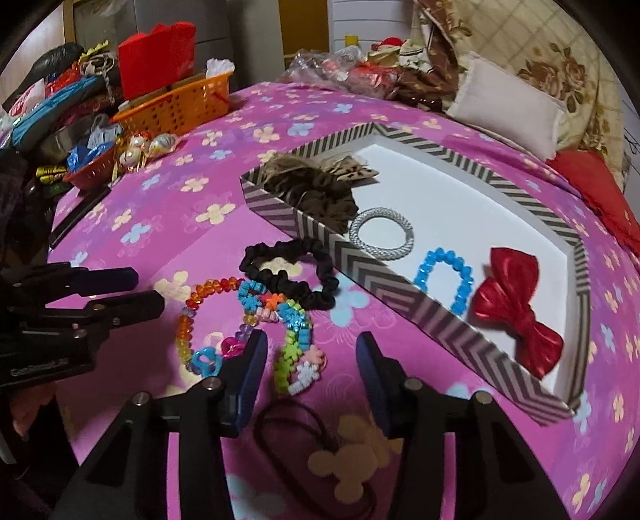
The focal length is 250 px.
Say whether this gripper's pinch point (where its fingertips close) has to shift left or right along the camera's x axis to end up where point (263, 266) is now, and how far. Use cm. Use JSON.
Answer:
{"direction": "left", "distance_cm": 3.5}

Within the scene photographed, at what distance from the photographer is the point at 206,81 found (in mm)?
399

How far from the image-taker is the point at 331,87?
0.656m

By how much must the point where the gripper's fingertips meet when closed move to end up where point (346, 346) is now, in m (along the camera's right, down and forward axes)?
(0.022, 0.008, 0.015)

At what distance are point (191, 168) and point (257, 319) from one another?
287 mm

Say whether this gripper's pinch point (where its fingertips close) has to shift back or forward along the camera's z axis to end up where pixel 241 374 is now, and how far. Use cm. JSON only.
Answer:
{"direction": "back", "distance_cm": 4.7}

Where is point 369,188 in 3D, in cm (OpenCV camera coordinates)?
(6.4, -9.0, 24.3)

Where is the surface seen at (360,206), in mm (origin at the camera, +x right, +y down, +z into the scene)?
(49, -63, 223)

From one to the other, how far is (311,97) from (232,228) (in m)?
0.583

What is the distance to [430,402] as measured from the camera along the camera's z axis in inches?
2.50

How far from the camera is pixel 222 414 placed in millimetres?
66

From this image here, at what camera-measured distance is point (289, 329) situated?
0.461 feet

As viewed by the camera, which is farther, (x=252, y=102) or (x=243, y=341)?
(x=252, y=102)

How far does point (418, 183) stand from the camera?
0.247 m

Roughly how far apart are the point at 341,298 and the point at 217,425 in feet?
0.390

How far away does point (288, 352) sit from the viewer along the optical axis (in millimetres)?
138

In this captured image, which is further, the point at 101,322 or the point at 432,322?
the point at 432,322

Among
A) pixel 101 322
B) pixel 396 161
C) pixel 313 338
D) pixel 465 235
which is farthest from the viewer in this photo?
pixel 396 161

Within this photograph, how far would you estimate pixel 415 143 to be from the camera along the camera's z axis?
0.268 m

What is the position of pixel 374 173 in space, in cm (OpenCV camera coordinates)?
(6.9, -10.5, 23.6)

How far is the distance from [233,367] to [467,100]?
0.936m

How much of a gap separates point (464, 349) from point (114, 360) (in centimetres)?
24.6

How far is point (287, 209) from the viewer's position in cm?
17.4

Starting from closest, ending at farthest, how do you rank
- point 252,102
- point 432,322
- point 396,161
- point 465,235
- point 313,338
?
point 432,322, point 313,338, point 465,235, point 396,161, point 252,102

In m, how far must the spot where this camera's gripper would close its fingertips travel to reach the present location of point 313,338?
0.020

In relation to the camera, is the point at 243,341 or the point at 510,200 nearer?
the point at 243,341

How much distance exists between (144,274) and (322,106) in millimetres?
534
